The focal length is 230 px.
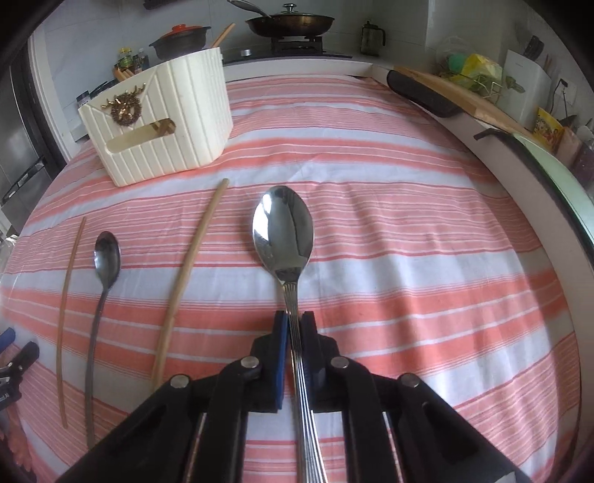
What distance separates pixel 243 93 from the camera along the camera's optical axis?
0.387 metres

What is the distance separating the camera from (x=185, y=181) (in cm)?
20.8

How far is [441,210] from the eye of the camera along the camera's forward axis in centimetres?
17.4

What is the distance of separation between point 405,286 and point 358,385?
3.50 inches

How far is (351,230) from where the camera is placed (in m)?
0.163

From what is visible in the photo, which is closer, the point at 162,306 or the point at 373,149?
the point at 162,306

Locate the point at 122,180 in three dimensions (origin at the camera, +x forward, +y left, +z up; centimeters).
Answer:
(21.1, 20.9, 9.3)

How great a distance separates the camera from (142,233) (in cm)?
17.0

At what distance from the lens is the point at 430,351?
0.109m

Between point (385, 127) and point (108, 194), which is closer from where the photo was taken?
point (108, 194)

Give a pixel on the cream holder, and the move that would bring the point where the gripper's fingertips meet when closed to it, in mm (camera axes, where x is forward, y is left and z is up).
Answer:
(163, 122), offset (38, 127, 167)

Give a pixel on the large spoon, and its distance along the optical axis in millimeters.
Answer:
(284, 230), 152 millimeters

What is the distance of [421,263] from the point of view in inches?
5.66

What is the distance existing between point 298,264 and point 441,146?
0.288 metres

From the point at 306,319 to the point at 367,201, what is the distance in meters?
0.116

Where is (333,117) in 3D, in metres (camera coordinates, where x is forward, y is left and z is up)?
(0.276, -0.057, 0.197)

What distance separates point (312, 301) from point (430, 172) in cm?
19.8

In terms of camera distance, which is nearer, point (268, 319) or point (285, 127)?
point (268, 319)

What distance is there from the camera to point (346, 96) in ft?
1.155
